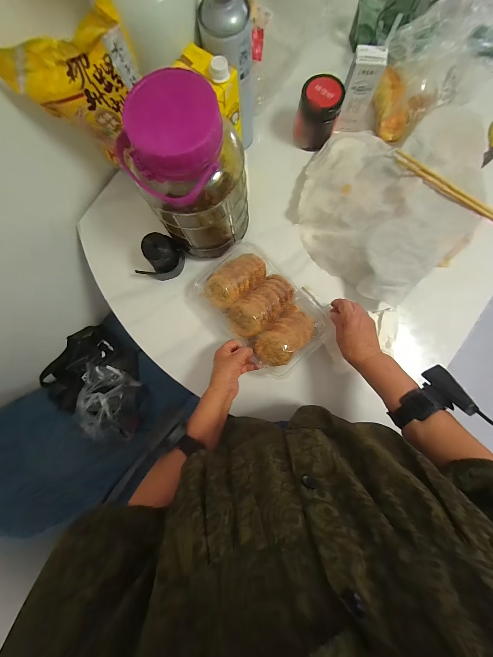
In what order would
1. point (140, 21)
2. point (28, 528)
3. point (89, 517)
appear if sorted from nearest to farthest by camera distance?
point (89, 517), point (140, 21), point (28, 528)

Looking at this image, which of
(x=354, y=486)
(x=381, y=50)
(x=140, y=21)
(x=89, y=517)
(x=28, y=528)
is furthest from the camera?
(x=28, y=528)

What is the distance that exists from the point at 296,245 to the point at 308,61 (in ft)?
1.36

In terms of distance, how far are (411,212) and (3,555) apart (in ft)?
3.19

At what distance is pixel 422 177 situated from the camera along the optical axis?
0.46 m

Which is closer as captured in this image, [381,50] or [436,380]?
[436,380]

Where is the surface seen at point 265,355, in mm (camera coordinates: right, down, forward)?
(36, 51, 474)

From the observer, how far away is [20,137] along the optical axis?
0.43 meters

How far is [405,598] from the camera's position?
0.461 ft

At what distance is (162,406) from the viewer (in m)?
0.86

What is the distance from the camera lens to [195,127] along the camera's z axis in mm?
287

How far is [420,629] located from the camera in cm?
12.8

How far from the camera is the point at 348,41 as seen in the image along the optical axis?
1.863ft

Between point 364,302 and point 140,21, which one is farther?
point 364,302

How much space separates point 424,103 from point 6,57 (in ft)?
2.18

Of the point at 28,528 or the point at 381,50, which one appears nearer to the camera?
the point at 381,50

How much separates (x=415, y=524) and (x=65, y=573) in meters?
0.29

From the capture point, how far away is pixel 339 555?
16.1cm

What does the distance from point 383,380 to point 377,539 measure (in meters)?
0.24

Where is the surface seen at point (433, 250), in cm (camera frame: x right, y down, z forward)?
(34.3, -14.3, 44.9)

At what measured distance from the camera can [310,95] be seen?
1.539 feet

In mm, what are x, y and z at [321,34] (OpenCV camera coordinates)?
(170, -668, 558)

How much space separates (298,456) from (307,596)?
109mm
